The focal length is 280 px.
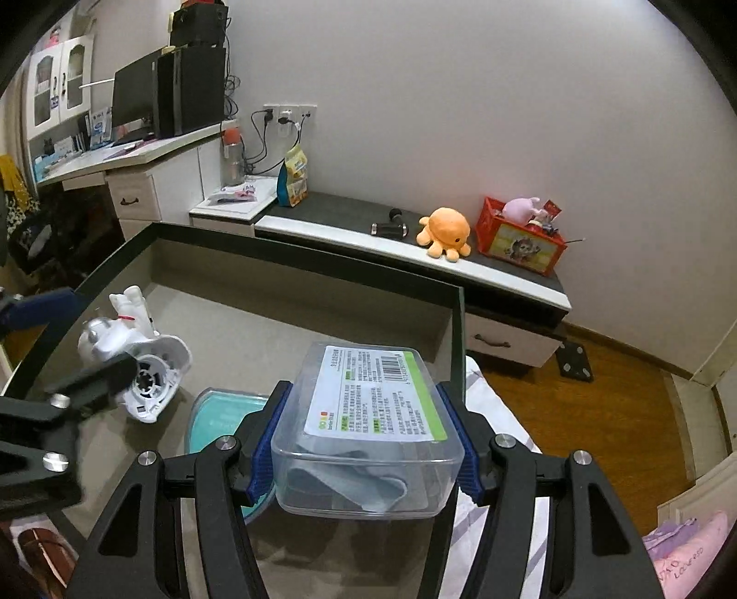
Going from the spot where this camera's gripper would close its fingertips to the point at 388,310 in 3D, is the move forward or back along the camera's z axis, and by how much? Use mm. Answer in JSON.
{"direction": "forward", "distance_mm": 73}

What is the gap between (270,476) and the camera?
74mm

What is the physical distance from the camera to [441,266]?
2.767ft

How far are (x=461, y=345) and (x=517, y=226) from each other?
893mm

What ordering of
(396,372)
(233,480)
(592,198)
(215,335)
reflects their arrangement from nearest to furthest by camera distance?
(233,480) < (396,372) < (215,335) < (592,198)

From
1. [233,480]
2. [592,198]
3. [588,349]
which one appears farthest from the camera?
[588,349]

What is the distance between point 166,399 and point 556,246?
111.7cm

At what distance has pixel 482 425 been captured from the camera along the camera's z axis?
8.3cm

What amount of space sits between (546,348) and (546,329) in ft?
0.31

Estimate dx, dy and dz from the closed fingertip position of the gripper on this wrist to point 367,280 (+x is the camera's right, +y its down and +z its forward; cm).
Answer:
(0.3, -6.1, 6.8)

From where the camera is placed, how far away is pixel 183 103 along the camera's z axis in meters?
0.64

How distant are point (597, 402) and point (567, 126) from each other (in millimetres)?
1258

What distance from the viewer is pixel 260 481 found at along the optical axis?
67mm

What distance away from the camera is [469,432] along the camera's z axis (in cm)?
7.9

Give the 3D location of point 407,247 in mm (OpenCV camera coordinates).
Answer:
(145, -216, 875)

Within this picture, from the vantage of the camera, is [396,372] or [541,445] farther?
[541,445]

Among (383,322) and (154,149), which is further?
(154,149)

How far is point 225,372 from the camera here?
0.17 metres

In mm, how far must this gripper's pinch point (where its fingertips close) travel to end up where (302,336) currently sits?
92

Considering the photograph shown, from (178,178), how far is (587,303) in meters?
1.95

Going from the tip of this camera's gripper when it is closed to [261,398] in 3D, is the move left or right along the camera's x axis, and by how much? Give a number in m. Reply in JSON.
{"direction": "left", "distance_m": 0.052}

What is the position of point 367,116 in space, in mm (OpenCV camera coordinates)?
(21, -745, 875)

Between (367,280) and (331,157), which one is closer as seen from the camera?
(367,280)

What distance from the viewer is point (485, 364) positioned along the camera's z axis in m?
1.11

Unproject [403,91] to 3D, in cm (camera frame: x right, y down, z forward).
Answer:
(14.9, -80.5, 77.5)

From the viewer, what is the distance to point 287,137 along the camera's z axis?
0.96m

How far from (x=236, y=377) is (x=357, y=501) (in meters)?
0.13
